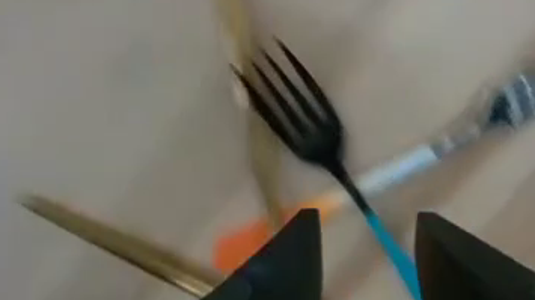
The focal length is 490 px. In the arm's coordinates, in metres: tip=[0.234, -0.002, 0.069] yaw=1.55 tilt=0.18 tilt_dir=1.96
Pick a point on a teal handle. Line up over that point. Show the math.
Teal handle: pixel (394, 251)
Where the gripper would land: (318, 142)
Error right in the image ≈ 0.032 m
Error up in the image ≈ -0.048 m
Image right, in the arm's axes = (cos(yaw), sin(yaw)) = (cos(1.55), sin(1.55)) = (0.021, 1.000)
Image up, in the arm's axes = (-sin(yaw), cos(yaw)) = (-1.000, 0.021)
Move = error right × image right + error up × image up = 0.032 × (0.021, 1.000) + (-0.048) × (-1.000, 0.021) = (0.049, 0.031) m
New position = tip + move = (0.234, -0.002) + (0.049, 0.031) = (0.283, 0.029) m
Length of the move = √(0.049² + 0.031²) = 0.058 m
Lined up before moving (within 0.02 m)? 0.058 ≥ 0.02, so no
